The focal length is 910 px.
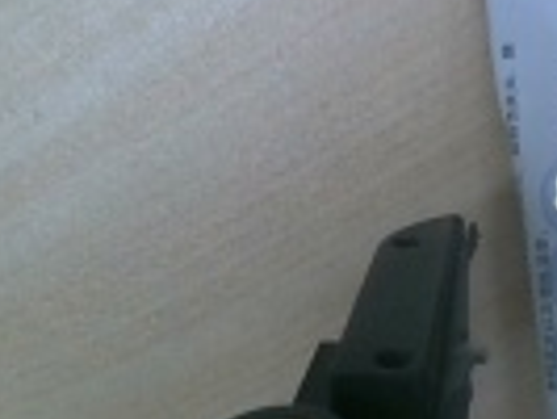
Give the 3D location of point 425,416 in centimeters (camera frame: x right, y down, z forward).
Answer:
(1.2, 1.7, 7.3)

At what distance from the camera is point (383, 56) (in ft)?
0.403

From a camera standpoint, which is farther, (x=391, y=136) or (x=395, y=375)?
(x=391, y=136)

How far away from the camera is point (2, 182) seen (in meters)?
0.134

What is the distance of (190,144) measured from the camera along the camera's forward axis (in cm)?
12.9

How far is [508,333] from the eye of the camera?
128 millimetres

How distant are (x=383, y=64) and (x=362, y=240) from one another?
0.024 m

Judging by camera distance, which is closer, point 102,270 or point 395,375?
point 395,375

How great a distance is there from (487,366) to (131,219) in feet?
0.176

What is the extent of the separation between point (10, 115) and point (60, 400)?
4.0cm

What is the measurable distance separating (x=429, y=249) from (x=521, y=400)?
4.8 centimetres

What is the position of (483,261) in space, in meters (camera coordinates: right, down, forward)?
(0.029, 0.007, 0.126)

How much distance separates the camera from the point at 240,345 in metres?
0.134

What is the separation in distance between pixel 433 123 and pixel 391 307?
46 millimetres

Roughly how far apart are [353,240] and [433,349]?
0.171 ft

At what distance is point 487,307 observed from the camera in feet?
0.418

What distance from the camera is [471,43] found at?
0.121 metres

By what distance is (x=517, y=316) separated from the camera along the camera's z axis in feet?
0.417

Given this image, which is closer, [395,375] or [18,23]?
[395,375]

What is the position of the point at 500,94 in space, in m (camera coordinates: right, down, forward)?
(0.028, -0.015, 0.114)

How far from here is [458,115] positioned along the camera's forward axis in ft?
0.403
